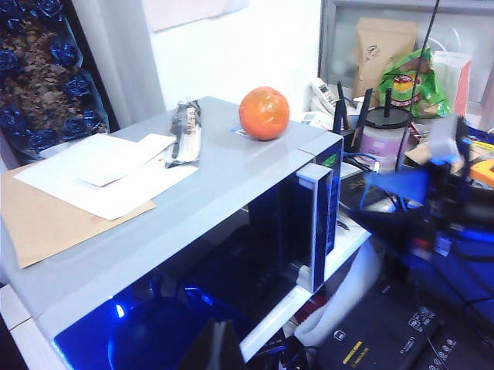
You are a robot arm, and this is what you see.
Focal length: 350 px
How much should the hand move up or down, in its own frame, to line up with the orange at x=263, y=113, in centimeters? 7.0 down
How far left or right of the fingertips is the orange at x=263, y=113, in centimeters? 1.9 to the right
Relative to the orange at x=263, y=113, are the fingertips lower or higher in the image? lower
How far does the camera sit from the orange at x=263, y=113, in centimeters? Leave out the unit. 49.3
